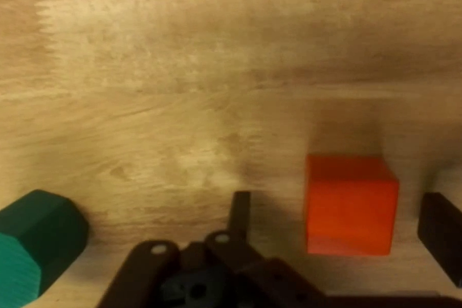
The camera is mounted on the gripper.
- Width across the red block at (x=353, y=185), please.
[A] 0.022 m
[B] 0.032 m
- [B] 0.032 m
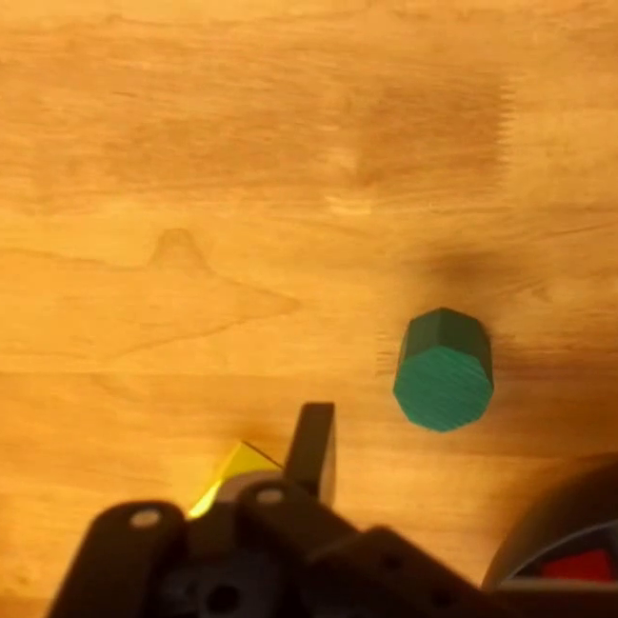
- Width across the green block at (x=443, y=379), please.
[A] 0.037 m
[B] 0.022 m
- [A] 0.037 m
